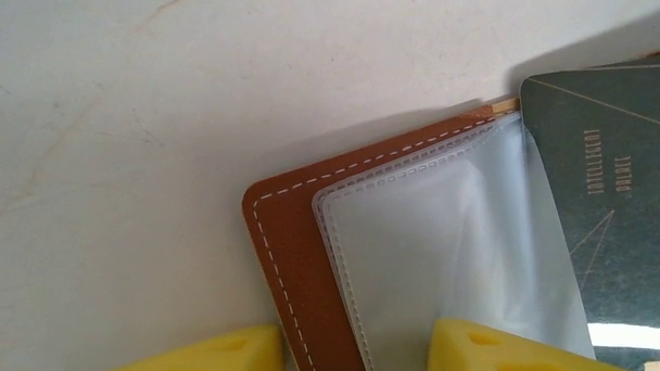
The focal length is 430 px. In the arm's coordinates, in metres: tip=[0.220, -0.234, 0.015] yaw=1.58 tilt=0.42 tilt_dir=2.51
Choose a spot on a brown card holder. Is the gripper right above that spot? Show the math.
Brown card holder: at (286, 234)
Spot straight below the gripper: (355, 339)
Offset right in the image ~ -0.015 m
Offset up in the image ~ 0.025 m
Image right, in the arm's axes = (cos(yaw), sin(yaw)) = (cos(1.58), sin(1.58)) = (-0.009, 1.000)
Image up, in the arm's axes = (-sin(yaw), cos(yaw)) = (-1.000, -0.009)
Move = offset right * image right + offset up * image up = -0.015 * (-0.009, 1.000) + 0.025 * (-1.000, -0.009) = (-0.025, -0.015) m
Goal = tip + move = (0.220, -0.234) + (-0.025, -0.015) = (0.195, -0.249) m
Distance to move = sqrt((-0.025)**2 + (-0.015)**2) = 0.029 m
Lined up (within 0.02 m)? 0.029 >= 0.02, so no
